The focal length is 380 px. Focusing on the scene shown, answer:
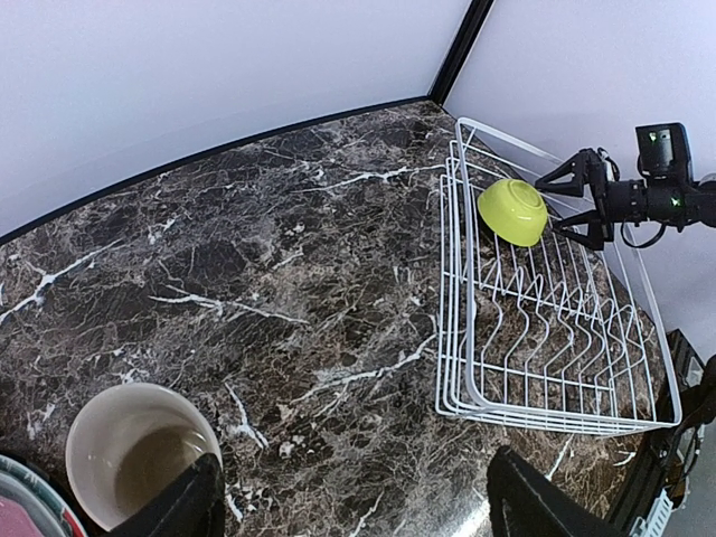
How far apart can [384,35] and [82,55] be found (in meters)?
0.466

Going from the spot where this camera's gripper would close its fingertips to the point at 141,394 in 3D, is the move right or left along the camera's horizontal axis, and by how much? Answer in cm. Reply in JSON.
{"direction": "left", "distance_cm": 12.3}

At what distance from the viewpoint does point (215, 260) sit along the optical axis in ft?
1.339

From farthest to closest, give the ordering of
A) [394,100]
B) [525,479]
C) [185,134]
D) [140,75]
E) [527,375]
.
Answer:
[394,100] → [185,134] → [527,375] → [140,75] → [525,479]

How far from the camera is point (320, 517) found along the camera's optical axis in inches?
11.37

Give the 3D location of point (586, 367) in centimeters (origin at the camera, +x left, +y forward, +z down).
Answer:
(-33.2, 45.2, 13.6)

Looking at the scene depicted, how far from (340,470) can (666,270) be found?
674 millimetres

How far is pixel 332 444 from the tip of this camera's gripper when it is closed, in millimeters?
261

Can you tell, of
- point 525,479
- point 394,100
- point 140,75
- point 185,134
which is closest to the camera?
point 525,479

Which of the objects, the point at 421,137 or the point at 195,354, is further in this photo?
the point at 421,137

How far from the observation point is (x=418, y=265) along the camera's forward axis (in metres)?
0.476

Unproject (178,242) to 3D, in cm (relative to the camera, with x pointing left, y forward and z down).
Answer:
(19.3, 40.8, -3.2)

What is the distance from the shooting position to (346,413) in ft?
1.151

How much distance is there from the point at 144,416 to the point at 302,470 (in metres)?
0.152

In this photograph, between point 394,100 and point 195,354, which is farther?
point 394,100

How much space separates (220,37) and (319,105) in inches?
9.46

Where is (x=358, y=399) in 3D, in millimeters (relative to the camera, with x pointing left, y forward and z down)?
(-10, 361, 127)

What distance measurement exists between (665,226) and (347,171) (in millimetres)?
452

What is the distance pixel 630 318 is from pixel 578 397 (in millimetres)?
232

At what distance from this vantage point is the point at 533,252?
55.1 cm

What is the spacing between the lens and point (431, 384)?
1.275 ft

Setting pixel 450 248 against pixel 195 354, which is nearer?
pixel 195 354

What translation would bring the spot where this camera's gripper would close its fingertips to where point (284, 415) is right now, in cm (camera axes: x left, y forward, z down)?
(6.1, 24.2, 8.0)

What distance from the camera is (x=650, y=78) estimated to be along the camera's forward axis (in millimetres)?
443

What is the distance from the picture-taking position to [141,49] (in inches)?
13.22

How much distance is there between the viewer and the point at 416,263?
0.478 meters

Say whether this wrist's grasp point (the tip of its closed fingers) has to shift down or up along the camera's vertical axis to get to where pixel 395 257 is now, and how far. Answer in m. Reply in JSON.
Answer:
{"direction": "up", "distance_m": 0.069}
